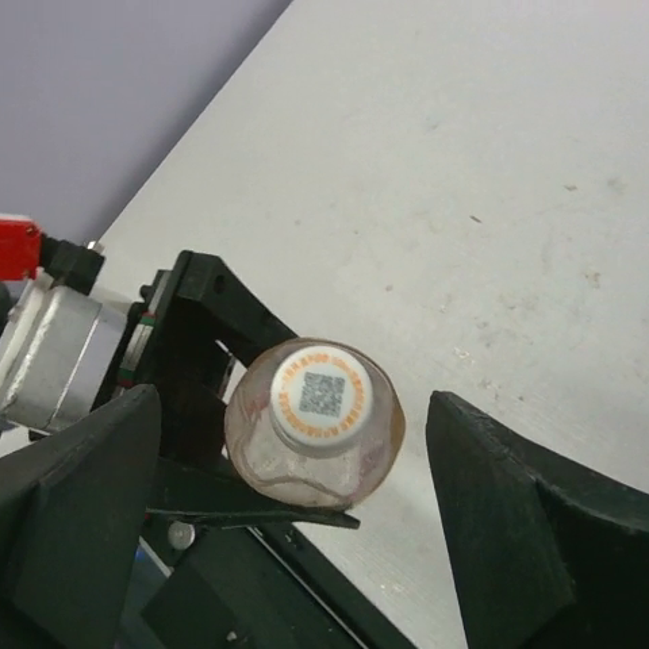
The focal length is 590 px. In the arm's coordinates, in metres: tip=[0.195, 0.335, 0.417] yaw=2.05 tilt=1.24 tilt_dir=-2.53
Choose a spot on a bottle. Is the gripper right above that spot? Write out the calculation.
Bottle: at (313, 419)
Spot straight below the gripper: (313, 407)
Offset right in the picture ≈ -0.001 m
Offset up in the picture ≈ -0.003 m
Picture right, in the arm's axes = (cos(yaw), sin(yaw)) = (cos(2.05), sin(2.05)) = (-0.461, 0.887)
Picture up, in the arm's axes = (-sin(yaw), cos(yaw)) = (-0.887, -0.461)
Move = offset right × picture right + offset up × picture up = -0.001 × (-0.461, 0.887) + (-0.003) × (-0.887, -0.461) = (0.003, 0.000) m
Goal = tip + move = (0.195, 0.335) + (0.003, 0.000) = (0.198, 0.335) m
Length of the move = √(0.003² + 0.000²) = 0.003 m
Lined up (within 0.02 m)? 0.003 < 0.02, so yes
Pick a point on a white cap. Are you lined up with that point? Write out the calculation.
White cap: at (321, 384)
Spot straight below the gripper: (313, 407)
Offset right in the picture ≈ 0.002 m
Offset up in the picture ≈ 0.007 m
Picture right, in the arm's axes = (cos(yaw), sin(yaw)) = (cos(2.05), sin(2.05)) = (-0.461, 0.887)
Picture up, in the arm's axes = (-sin(yaw), cos(yaw)) = (-0.887, -0.461)
Move = offset right × picture right + offset up × picture up = 0.002 × (-0.461, 0.887) + 0.007 × (-0.887, -0.461) = (-0.007, -0.001) m
Goal = tip + move = (0.195, 0.335) + (-0.007, -0.001) = (0.188, 0.334) m
Length of the move = √((-0.007)² + (-0.001)²) = 0.007 m
Lined up (within 0.02 m)? 0.007 < 0.02, so yes
